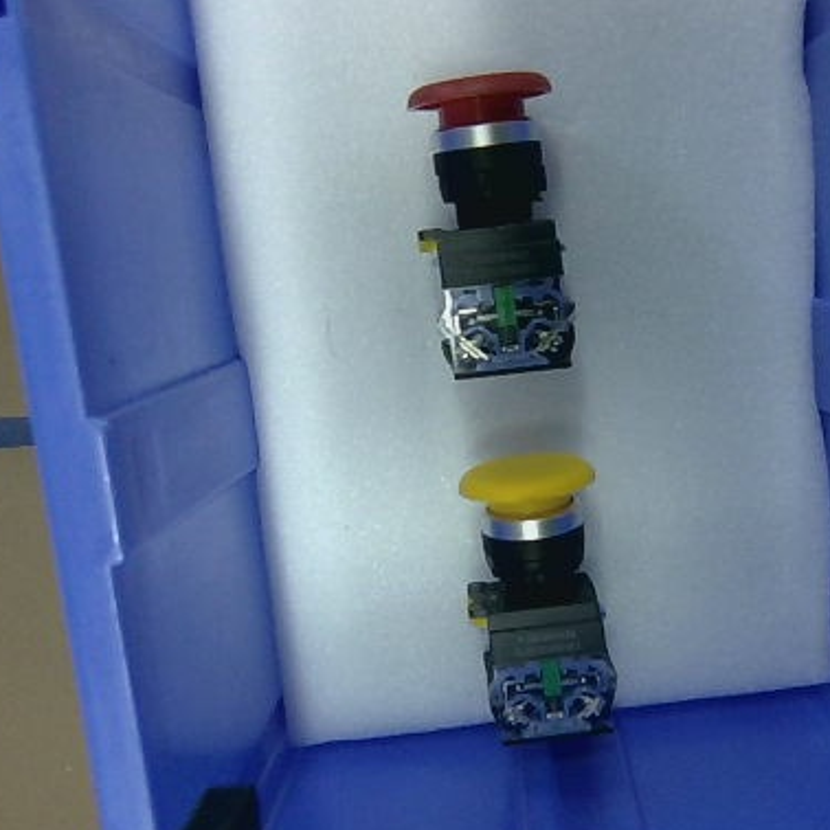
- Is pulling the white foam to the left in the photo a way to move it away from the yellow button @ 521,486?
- no
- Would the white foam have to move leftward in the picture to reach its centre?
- yes
